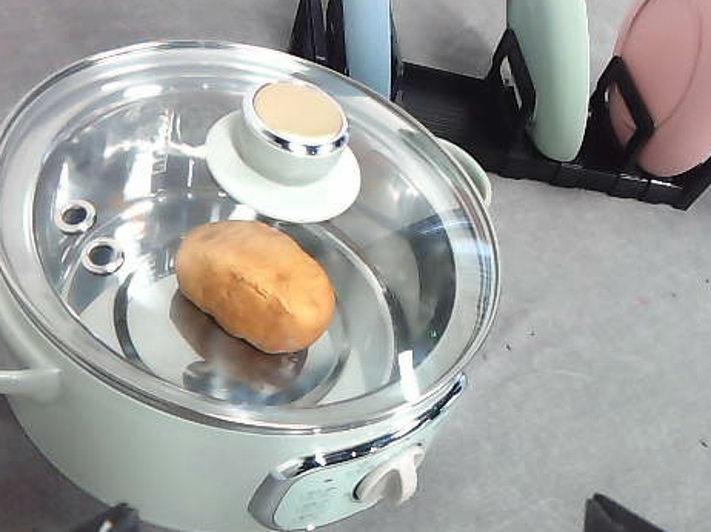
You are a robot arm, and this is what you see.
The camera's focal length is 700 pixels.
max dimension of the potato (millimeters) = 91
the potato width, estimated (millimeters) = 63
true distance the potato seen at (256,286) to the lidded steamer seen at (191,445) (millimeters) = 107
